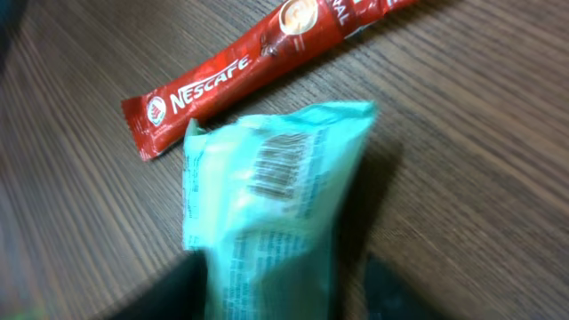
Quick one: lateral offset from the jaws to the packet at pixel column 271, row 164? -> Left by 0.003 m
How far is the red Nescafe stick sachet at pixel column 308, row 25 from where the fingertips are? -> Approximately 0.086 m
In the wrist cam view, is the packet at pixel column 271, row 164 up or down from where the gripper points, and by how much? -> Up by 0.035 m
